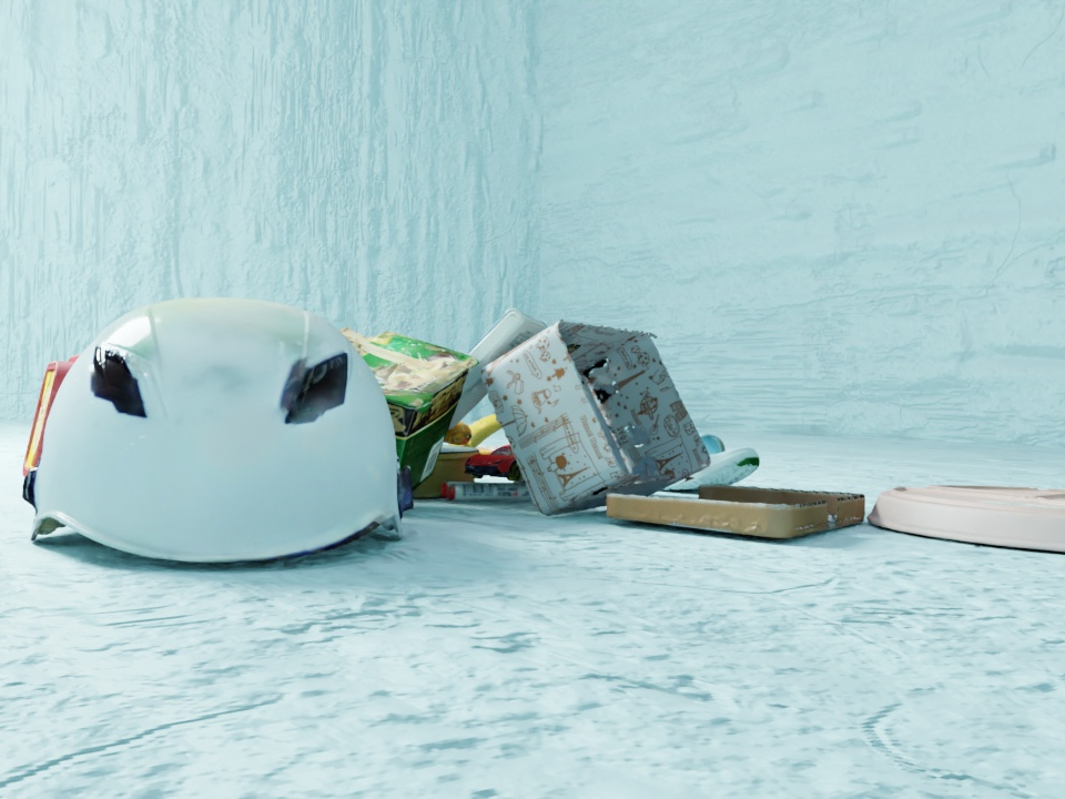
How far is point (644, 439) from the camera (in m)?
0.704
